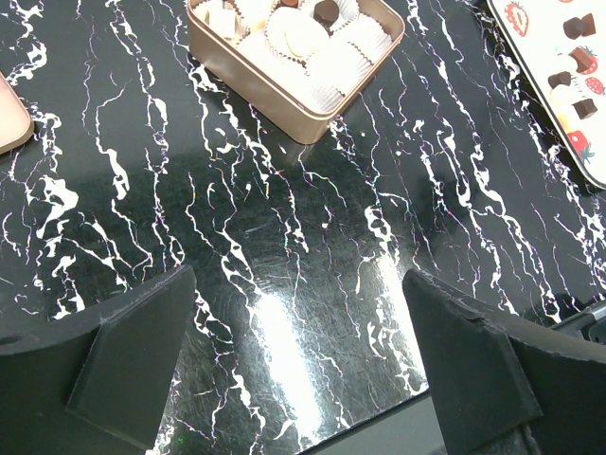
- To grab the tan square box seen at <256, 90>, do I steer left or right? Tell me briefly.
- For the tan square box seen at <256, 90>, it's left.
- how far forward must the claw go to be level with the tan square box seen at <256, 90>
Tell me briefly.
- 10.9 inches.
